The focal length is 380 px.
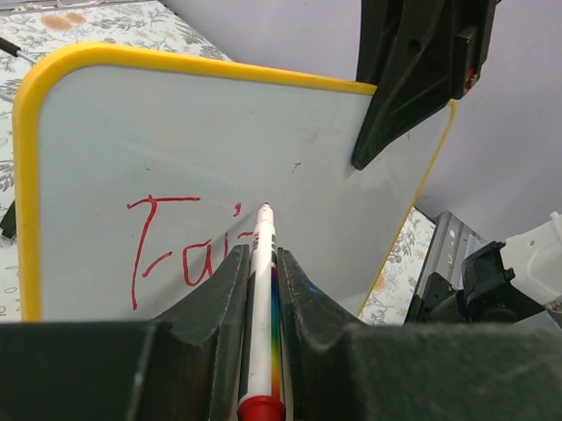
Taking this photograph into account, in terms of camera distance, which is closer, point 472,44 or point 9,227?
point 472,44

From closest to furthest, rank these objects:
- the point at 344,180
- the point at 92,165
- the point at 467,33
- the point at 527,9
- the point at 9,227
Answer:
the point at 92,165 → the point at 467,33 → the point at 344,180 → the point at 9,227 → the point at 527,9

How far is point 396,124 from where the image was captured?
258 millimetres

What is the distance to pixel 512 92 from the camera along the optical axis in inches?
23.70

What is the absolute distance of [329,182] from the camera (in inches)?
9.89

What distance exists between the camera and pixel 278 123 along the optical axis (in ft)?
0.619

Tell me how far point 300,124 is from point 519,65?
1.794 ft

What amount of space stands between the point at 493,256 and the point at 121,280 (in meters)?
0.421

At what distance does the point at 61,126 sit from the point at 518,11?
0.652 meters

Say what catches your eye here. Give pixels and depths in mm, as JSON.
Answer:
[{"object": "white marker", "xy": [260, 295], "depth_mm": 112}]

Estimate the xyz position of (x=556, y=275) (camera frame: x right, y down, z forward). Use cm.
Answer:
(28.1, 6.6, 39.1)

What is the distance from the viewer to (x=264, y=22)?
2.392 ft

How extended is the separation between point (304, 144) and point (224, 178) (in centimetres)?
5.5

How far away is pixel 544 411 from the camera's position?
0.030 metres

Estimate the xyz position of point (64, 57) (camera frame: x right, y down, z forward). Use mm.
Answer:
(-64, -45, 107)

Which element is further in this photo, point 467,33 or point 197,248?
point 467,33

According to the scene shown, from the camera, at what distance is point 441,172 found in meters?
0.719

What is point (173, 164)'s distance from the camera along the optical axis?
0.511 feet
